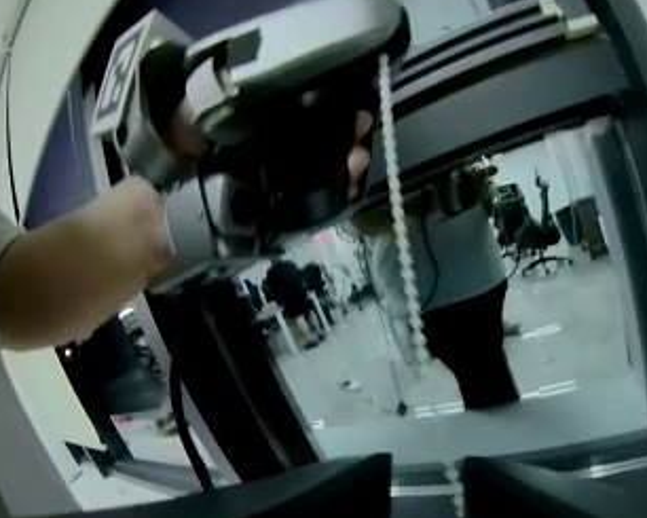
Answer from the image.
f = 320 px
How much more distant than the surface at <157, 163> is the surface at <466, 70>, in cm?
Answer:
14.4 centimetres
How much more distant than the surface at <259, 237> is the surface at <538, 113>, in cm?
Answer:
9.2 centimetres
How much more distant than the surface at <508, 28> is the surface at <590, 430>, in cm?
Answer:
15.7 centimetres
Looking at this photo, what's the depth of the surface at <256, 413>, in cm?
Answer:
73.9 centimetres
